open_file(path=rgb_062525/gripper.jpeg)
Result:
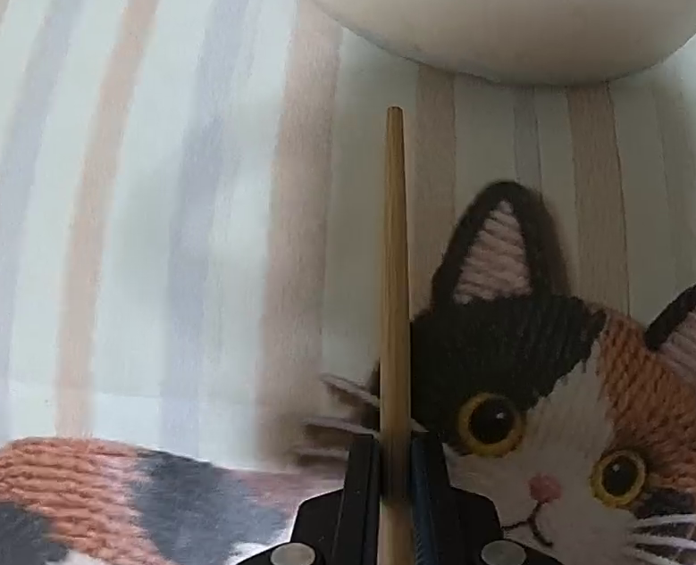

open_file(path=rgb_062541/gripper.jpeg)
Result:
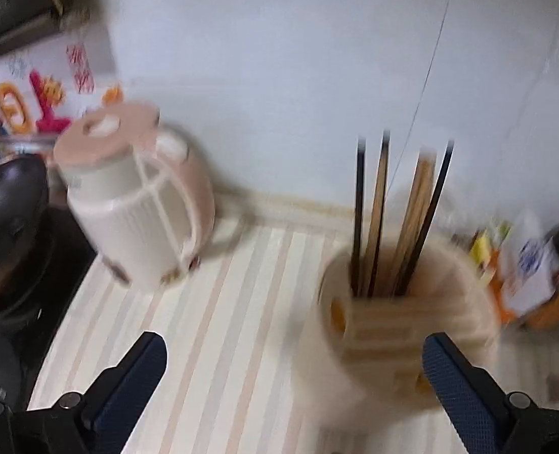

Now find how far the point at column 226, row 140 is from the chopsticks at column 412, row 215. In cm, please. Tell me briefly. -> Estimated: 29.9 cm.
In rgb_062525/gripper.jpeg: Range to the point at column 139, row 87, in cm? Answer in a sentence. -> I'd estimate 18.5 cm.
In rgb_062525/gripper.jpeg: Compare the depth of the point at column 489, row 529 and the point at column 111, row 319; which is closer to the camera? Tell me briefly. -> The point at column 489, row 529.
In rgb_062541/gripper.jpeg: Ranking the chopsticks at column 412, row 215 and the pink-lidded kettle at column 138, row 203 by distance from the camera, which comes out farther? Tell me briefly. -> the pink-lidded kettle
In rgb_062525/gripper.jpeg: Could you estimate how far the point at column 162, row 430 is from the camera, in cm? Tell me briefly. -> 15.9 cm from the camera.
